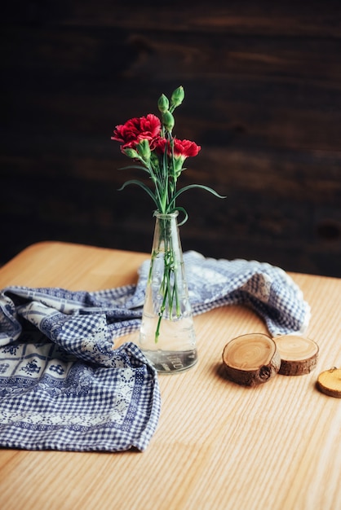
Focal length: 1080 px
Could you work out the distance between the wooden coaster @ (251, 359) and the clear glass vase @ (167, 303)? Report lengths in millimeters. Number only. 117
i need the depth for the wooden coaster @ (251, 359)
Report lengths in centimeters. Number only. 123.0
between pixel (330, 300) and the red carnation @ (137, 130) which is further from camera pixel (330, 300)
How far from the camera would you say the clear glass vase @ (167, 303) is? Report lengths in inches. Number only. 49.2
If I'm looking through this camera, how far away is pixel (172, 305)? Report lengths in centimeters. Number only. 124.9
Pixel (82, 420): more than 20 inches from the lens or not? yes
